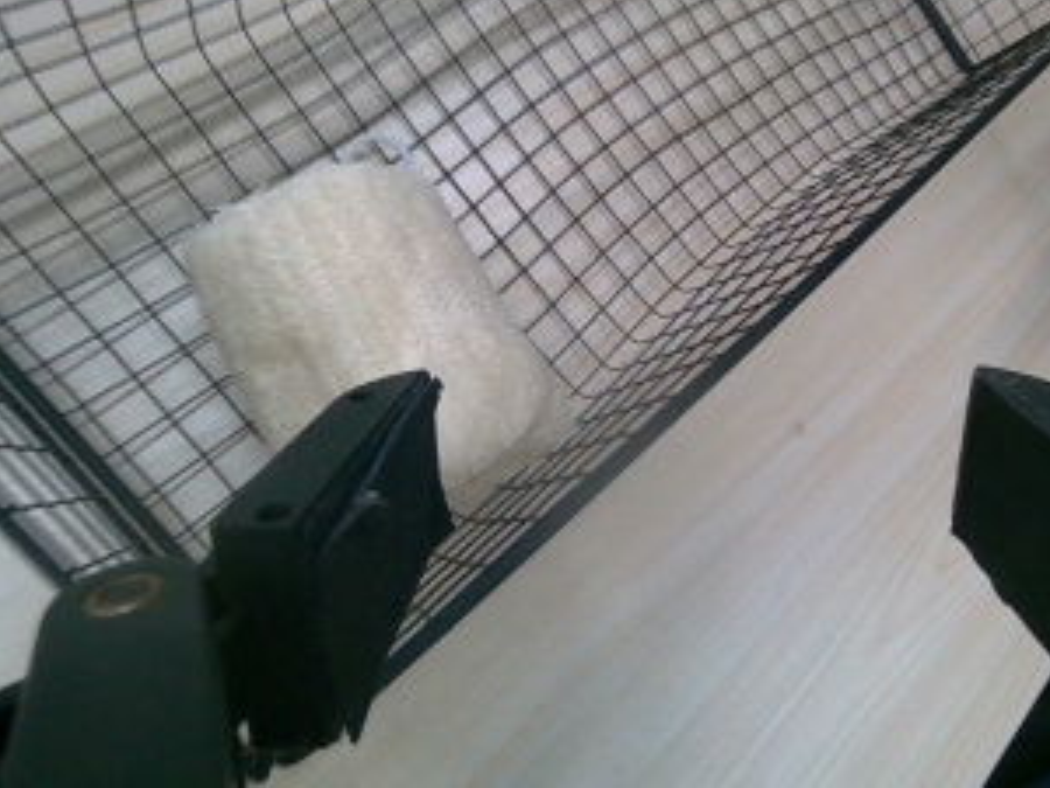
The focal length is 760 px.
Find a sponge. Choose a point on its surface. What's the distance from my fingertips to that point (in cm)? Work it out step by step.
Where the fingertips would meet: pixel (691, 418), depth ≈ 11.4 cm
Sponge: pixel (365, 323), depth ≈ 15.6 cm
Forward = object depth - fingertip depth = 15.6 - 11.4 = 4.2 cm
Right of the fingertips ≈ -6.3 cm
Down from the fingertips ≈ -1.7 cm
Total distance = √(forward² + right² + down²) = √(4.2² + (-6.3)² + (-1.7)²) = 7.8 cm
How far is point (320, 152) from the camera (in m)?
0.220
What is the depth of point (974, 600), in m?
0.294
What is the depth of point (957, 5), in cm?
34.8
